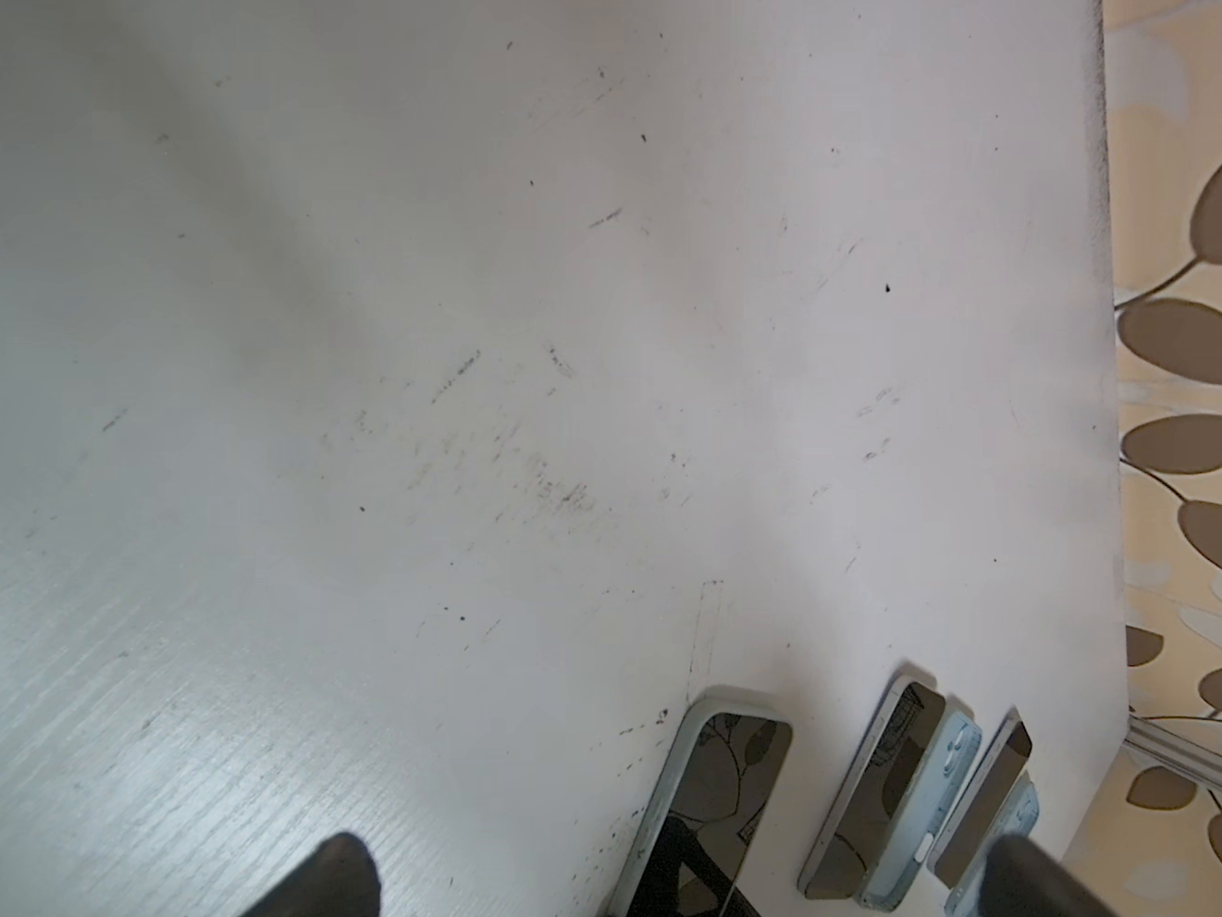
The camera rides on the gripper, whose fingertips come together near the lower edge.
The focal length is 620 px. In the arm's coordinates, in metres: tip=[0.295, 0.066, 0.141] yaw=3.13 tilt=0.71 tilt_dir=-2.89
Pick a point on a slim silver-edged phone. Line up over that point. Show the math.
Slim silver-edged phone: pixel (723, 762)
Going straight down, the gripper lands at: (401, 593)
Error right in the image ≈ 0.131 m
Error up in the image ≈ -0.114 m
Image right, in the arm's axes = (cos(yaw), sin(yaw)) = (cos(3.13), sin(3.13)) = (-1.000, 0.012)
Image up, in the arm's axes = (-sin(yaw), cos(yaw)) = (-0.012, -1.000)
Move = error right · image right + error up · image up = 0.131 · (-1.000, 0.012) + (-0.114) · (-0.012, -1.000) = (-0.130, 0.116) m
New position = tip + move = (0.295, 0.066) + (-0.130, 0.116) = (0.165, 0.182) m
Length of the move = √((-0.130)² + 0.116²) = 0.174 m
Lined up already (within 0.02 m)? 0.174 ≥ 0.02, so no
